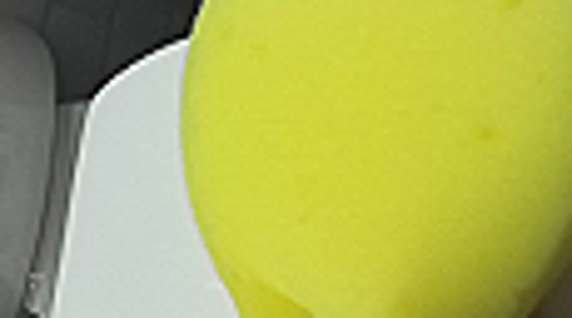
**Question:** Which is closest to the camera between point (141, 121) and point (17, 216)?
**Answer:** point (141, 121)

**Question:** farther from camera: point (92, 186) than point (156, 240)?
**Answer:** yep

**Question:** So how far away from us is point (156, 226) in this picture?
**Answer:** 27.3cm

**Question:** Find the distance between point (131, 166) and the camera.
**Answer:** 29.6cm

**Question:** Tell me how far into the scene point (166, 245) sits, measured from the camera.
**Answer:** 26.4cm

